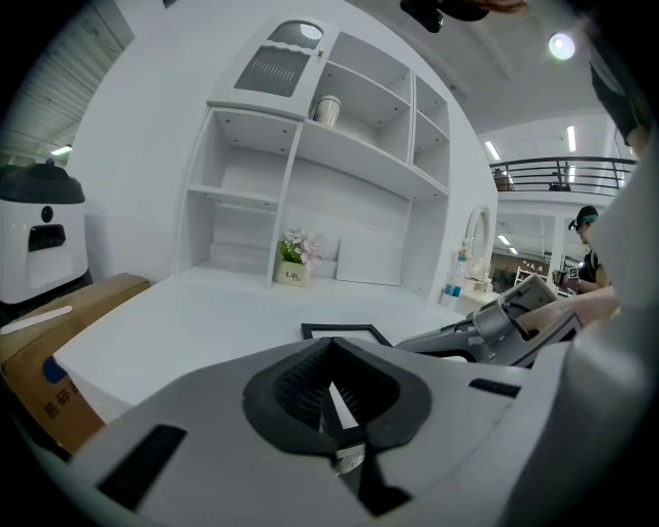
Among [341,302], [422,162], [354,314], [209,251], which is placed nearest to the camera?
[354,314]

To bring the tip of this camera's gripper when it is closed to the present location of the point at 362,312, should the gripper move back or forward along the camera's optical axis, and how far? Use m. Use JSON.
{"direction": "forward", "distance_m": 0.288}

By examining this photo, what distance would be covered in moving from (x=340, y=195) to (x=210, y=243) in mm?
581

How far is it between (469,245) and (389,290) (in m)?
0.970

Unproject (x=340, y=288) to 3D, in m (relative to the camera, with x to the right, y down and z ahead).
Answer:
(0.040, 0.092, 0.567)

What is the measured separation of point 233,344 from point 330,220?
0.593 metres

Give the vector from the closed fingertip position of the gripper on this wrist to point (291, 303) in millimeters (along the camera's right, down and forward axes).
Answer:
(-100, 43, 257)

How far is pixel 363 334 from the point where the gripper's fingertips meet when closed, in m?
0.206

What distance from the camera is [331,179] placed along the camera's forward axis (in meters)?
0.639

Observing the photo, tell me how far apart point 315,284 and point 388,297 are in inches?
11.17

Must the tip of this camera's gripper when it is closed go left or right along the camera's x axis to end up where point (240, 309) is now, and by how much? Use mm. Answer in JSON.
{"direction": "left", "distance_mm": 185}

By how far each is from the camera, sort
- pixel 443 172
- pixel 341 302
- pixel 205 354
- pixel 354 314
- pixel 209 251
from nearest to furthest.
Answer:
pixel 205 354, pixel 354 314, pixel 341 302, pixel 209 251, pixel 443 172

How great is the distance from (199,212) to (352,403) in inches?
22.30

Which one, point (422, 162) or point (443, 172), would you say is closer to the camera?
point (443, 172)

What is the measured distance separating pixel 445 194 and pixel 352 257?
1.713 ft

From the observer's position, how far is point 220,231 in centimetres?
53.3

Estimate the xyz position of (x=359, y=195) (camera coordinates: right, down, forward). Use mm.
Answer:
(144, -329, 696)

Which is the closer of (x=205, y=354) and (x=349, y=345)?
(x=349, y=345)

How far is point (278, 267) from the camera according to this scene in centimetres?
48.6

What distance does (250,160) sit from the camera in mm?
509

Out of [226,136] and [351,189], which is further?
[351,189]

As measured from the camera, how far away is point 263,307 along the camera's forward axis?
31.1 centimetres

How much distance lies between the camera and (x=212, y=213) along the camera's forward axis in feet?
1.583

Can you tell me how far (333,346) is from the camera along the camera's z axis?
10.0 centimetres

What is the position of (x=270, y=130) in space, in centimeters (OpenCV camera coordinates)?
(-18.1, -41.0, 37.1)

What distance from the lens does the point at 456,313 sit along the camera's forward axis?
504 millimetres

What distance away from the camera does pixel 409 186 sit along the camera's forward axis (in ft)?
2.046
